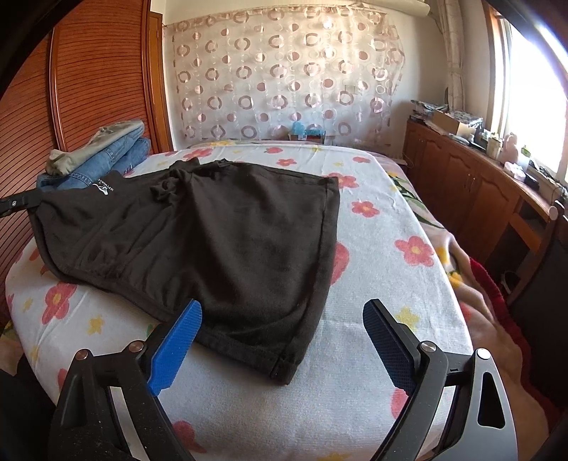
[request] Given the point at (426, 126) and the flowered bed sheet at (383, 291), return the one farther from the camera.
[reply] The point at (426, 126).
[request] How far is the flowered bed sheet at (383, 291) located from the point at (338, 136)?
[reply] 1915 mm.
[request] When you look at this picture and think about how far things are from the camera, which would you say is nearer, the point at (459, 151) or the point at (338, 136)?
[reply] The point at (459, 151).
[request] Under 500 mm from the camera, the point at (293, 204)?
[reply] Yes.
[request] Compute the depth of the point at (302, 111) in camera coordinates.
[reply] 1684 mm.
[request] How far does the camera sit from the point at (291, 211)?
[reply] 230 mm.
